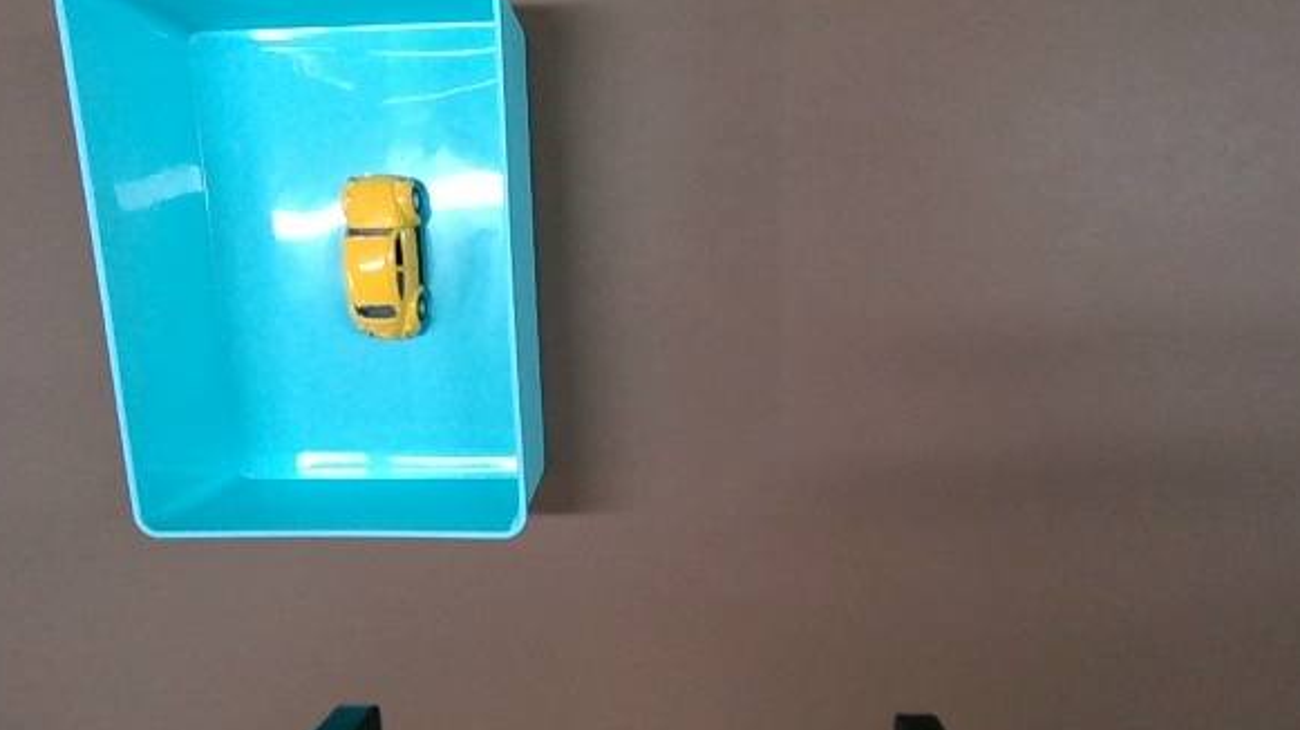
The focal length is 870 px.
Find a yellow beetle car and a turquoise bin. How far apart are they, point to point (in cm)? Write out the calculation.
Yellow beetle car: pixel (381, 202), depth ≈ 55.1 cm
Turquoise bin: pixel (236, 83), depth ≈ 56.4 cm
Gap in the image plane ≈ 13.0 cm
Depth gap = 56.4 - 55.1 = 1.3 cm
Total distance = √(gap in the image plane² + depth gap²) = √(13.0² + 1.3²) = 13.1 cm
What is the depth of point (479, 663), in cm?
64.1
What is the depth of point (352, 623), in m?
0.637
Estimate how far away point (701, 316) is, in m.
0.584
